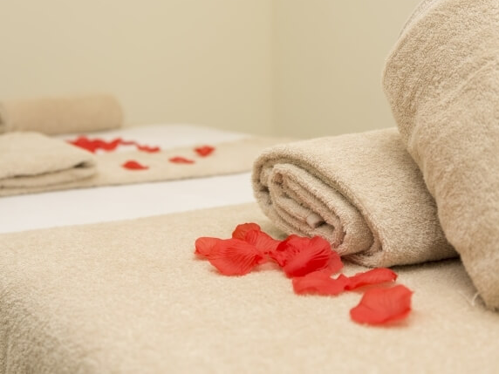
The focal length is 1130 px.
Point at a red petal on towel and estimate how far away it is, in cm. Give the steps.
Location: (307, 256)
Edges: (270, 253), (341, 261)
Size in pixels = sqrt((341 - 270)**2 + (261 - 253)**2) = 71 px
Real size ~ 6.0 cm
Distance from the camera = focal length * real size / size in pixels = 1130 * 6.0 / 71 = 95.5 cm
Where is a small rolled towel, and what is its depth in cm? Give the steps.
Location: (353, 198)
Edges: (256, 161), (454, 252)
Size in pixels = sqrt((454 - 256)**2 + (252 - 161)**2) = 218 px
Real size ~ 19.1 cm
Distance from the camera = focal length * real size / size in pixels = 1130 * 19.1 / 218 = 99.0 cm
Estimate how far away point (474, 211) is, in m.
0.866
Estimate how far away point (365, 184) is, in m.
0.973
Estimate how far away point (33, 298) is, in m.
0.913
